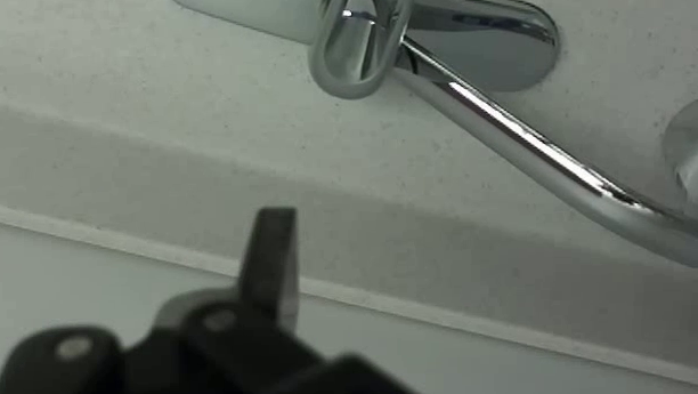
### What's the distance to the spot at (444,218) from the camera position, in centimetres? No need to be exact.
approximately 60 centimetres

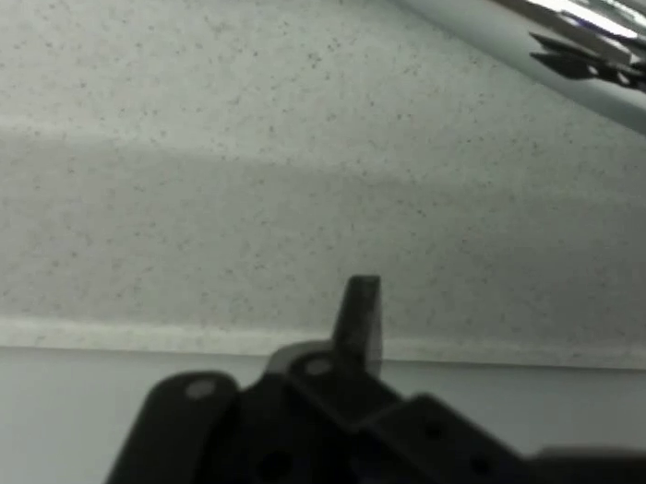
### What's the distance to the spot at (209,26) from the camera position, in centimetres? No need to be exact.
approximately 26 centimetres

